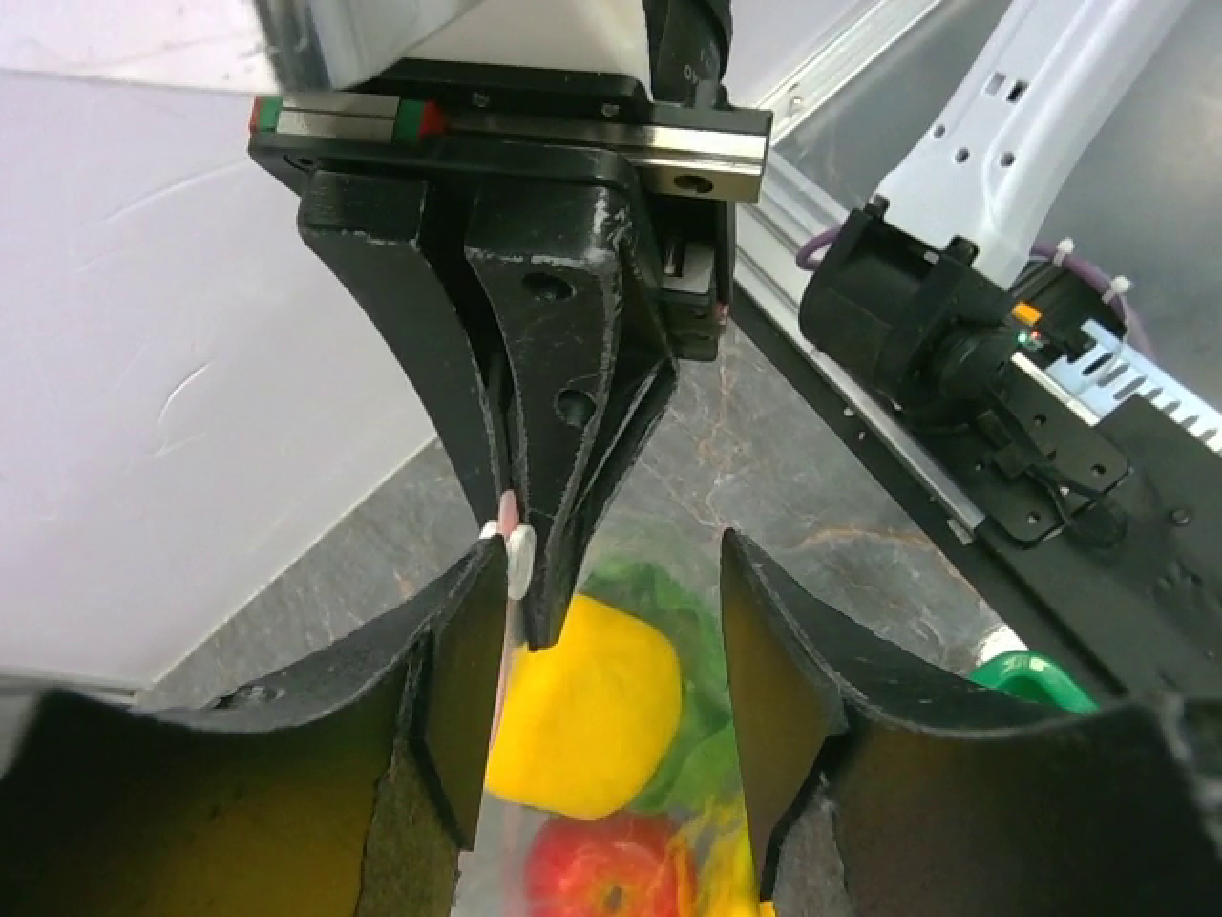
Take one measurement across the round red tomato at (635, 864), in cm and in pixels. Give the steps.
Physical size ≈ 7.2 cm
Opposite edges: (526, 864), (694, 864)
Size in the image = 694 − 526 = 168 px
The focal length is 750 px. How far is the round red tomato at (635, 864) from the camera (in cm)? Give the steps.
Distance = focal length × physical size / size in the image = 750 × 7.2 / 168 = 32.1 cm
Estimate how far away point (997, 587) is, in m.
0.402
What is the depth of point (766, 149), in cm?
10.7
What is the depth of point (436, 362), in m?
0.135
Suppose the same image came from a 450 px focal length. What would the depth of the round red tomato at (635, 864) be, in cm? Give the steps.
Distance = focal length × physical size / size in the image = 450 × 7.2 / 168 = 19.3 cm
